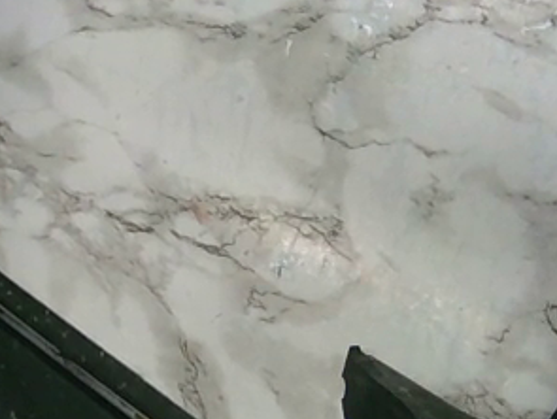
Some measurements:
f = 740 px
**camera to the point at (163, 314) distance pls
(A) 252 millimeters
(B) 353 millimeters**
(B) 353 millimeters

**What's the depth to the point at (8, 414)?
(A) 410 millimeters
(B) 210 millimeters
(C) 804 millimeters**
(A) 410 millimeters

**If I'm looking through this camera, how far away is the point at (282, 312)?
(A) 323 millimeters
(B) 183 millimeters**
(A) 323 millimeters

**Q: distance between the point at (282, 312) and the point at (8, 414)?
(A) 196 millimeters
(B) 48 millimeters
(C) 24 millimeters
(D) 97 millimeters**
(A) 196 millimeters

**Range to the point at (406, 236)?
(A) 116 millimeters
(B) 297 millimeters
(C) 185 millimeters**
(B) 297 millimeters

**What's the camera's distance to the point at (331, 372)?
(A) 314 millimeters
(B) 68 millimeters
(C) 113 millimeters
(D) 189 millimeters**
(A) 314 millimeters

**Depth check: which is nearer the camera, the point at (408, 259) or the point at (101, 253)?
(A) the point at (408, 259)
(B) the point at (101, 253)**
(A) the point at (408, 259)

